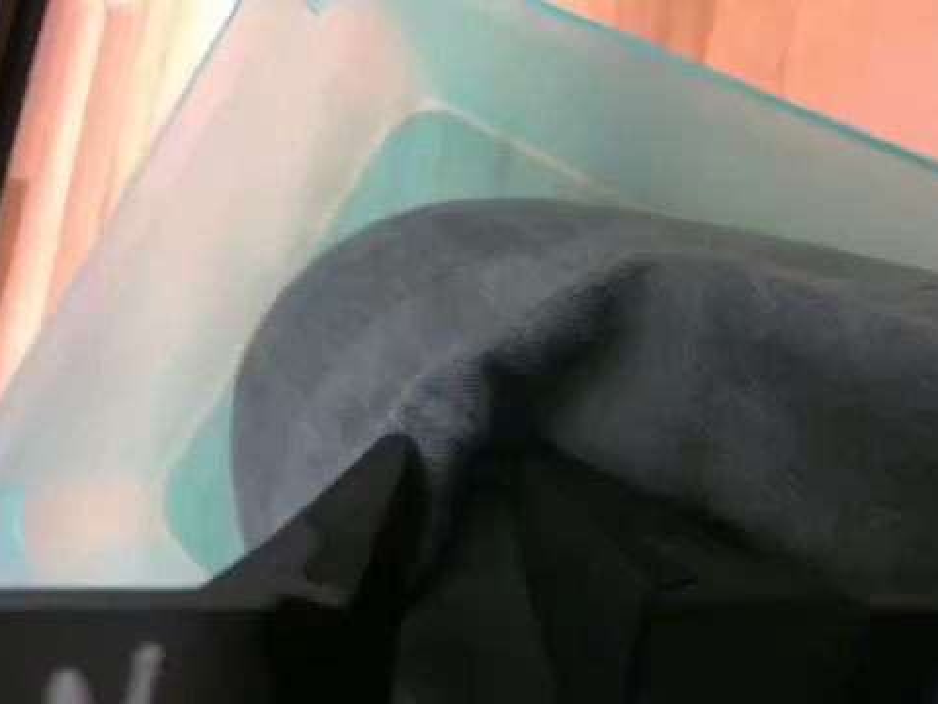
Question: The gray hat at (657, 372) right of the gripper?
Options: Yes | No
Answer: Yes

